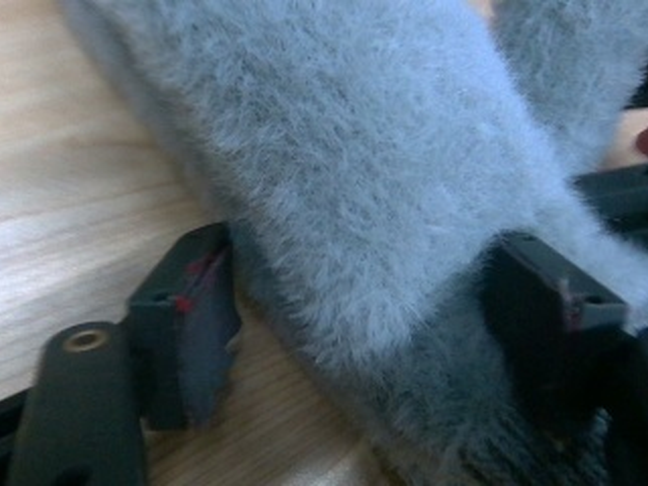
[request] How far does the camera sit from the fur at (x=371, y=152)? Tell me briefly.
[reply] The camera is 8.8cm from the fur at (x=371, y=152).
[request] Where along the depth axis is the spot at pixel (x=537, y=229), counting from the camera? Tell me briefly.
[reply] About 9.3cm from the camera.
